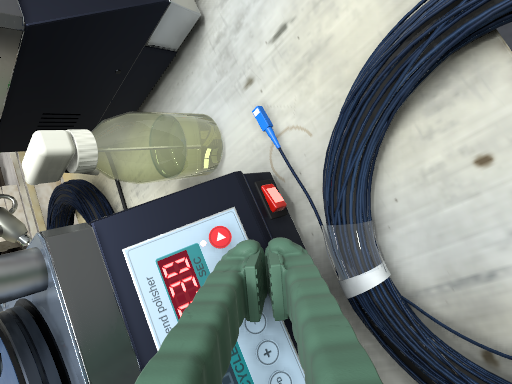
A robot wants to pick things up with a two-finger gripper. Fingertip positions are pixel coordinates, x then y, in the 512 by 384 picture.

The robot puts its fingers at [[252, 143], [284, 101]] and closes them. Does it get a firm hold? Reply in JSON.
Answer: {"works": true}

